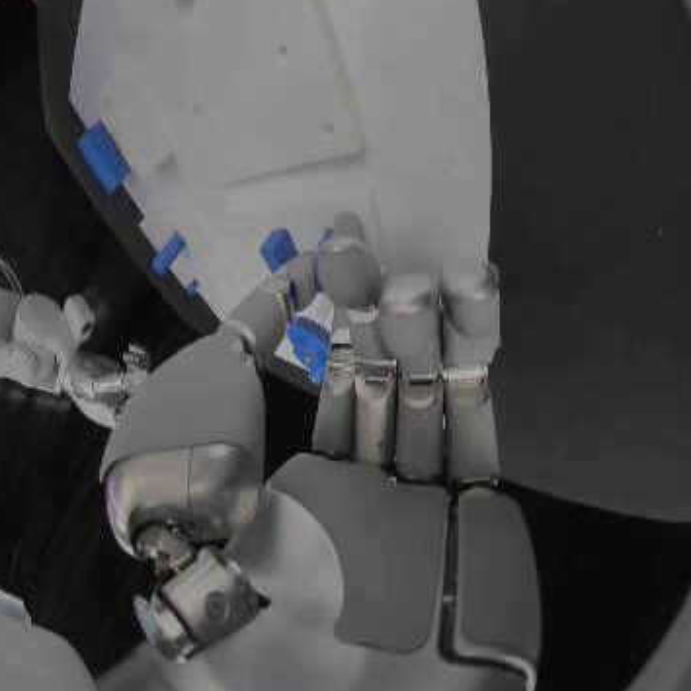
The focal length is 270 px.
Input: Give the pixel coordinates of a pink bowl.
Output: Not in frame
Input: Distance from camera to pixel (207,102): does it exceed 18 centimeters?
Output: Nope
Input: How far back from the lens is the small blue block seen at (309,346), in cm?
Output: 23.7 centimeters
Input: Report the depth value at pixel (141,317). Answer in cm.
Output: 105.6 centimeters
